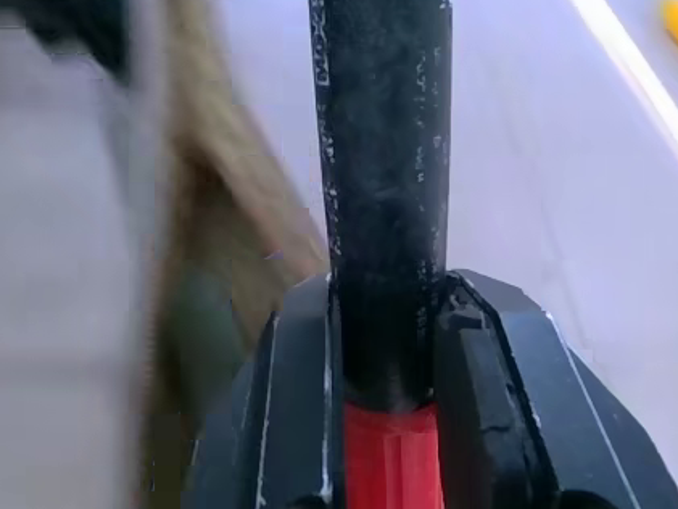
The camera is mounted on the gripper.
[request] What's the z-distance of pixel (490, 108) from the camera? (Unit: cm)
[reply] It's 40.4 cm away.
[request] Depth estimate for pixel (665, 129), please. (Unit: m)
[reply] Looks like 0.488 m.
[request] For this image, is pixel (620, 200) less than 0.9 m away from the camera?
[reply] Yes
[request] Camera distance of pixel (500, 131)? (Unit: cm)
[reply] It's 39.7 cm away.
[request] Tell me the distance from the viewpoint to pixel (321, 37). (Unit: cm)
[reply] The depth is 7.7 cm.
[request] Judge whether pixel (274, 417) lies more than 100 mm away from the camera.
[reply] No
